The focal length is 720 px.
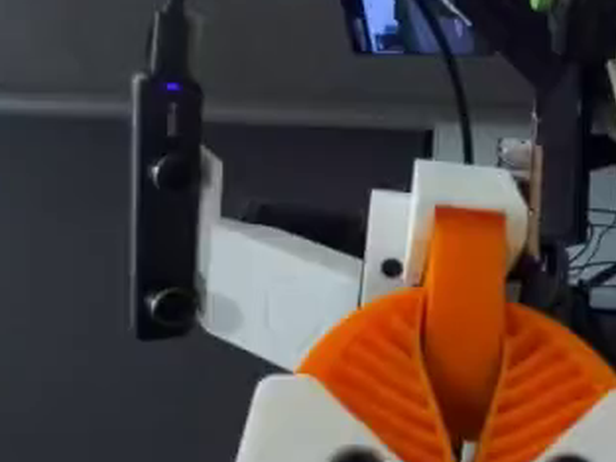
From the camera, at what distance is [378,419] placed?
4.74 inches

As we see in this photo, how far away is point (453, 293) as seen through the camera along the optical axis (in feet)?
0.475

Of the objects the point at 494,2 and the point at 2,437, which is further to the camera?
the point at 2,437

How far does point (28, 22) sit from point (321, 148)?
132.5 cm

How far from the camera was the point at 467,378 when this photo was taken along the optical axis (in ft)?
0.452

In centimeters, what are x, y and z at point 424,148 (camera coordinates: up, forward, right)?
(38.6, 333.2, 54.1)

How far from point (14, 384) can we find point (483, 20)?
2079 mm

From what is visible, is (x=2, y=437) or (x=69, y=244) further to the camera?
(x=69, y=244)

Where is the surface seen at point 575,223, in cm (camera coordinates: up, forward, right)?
(1.1, 87.7, 33.9)

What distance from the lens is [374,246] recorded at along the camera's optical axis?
273 millimetres

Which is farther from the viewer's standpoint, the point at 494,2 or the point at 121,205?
the point at 121,205

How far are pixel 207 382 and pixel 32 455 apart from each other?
54.0 cm

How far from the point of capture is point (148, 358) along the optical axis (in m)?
2.538

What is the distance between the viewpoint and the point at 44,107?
3545 millimetres

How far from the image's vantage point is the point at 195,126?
13.43 inches

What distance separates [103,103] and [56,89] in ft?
0.697

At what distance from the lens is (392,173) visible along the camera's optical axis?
3231mm
